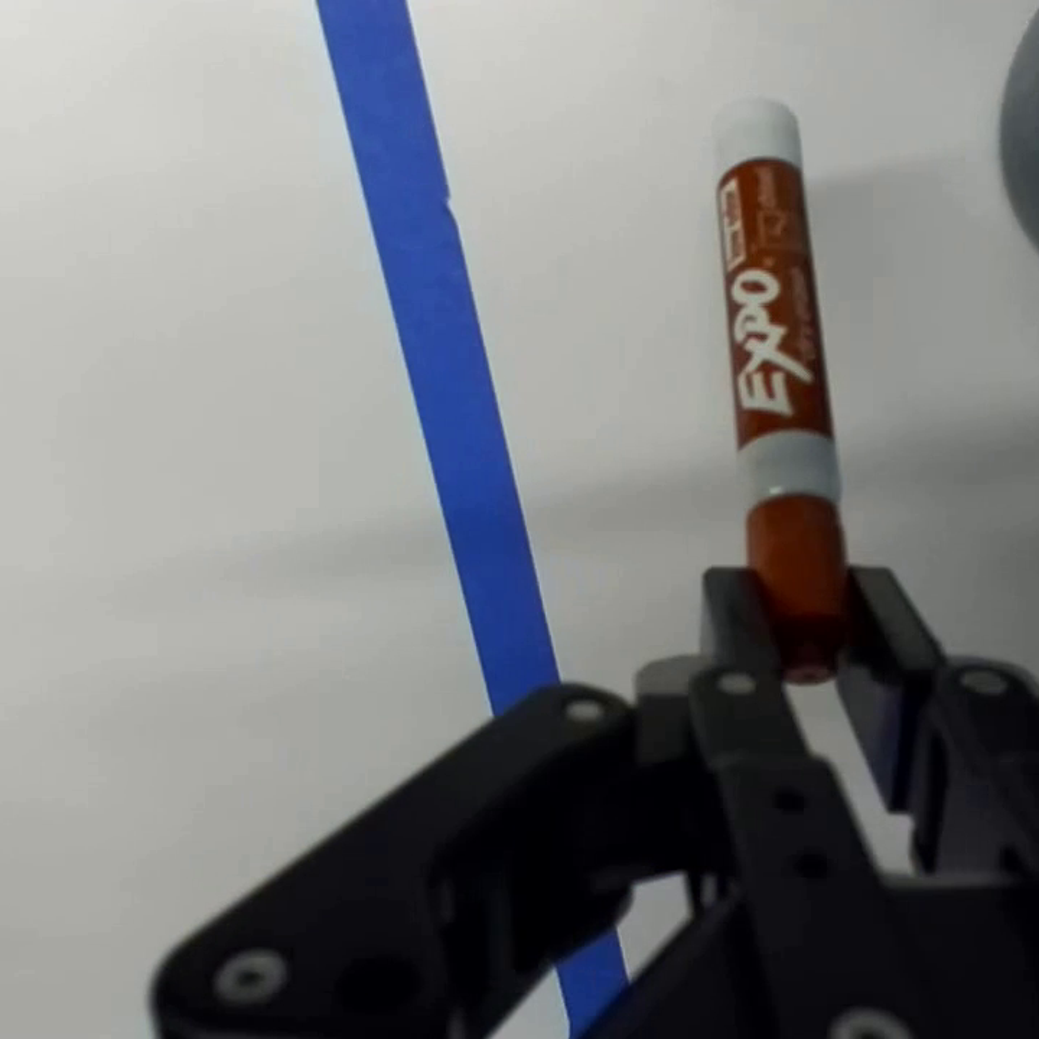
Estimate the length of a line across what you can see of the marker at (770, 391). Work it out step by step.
Physical size ~ 1.6 cm
Opposite edges: (734, 395), (826, 387)
Size in pixels = sqrt((826 - 734)**2 + (395 - 387)**2) = 92 px
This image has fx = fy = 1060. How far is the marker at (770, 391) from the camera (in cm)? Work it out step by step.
Distance = focal length * physical size / size in pixels = 1060 * 1.6 / 92 = 18.4 cm
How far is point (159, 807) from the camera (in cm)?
35.9
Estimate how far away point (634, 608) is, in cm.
31.7
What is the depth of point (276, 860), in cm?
36.1
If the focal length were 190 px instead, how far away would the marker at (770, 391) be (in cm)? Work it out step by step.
Distance = focal length * physical size / size in pixels = 190 * 1.6 / 92 = 3.3 cm
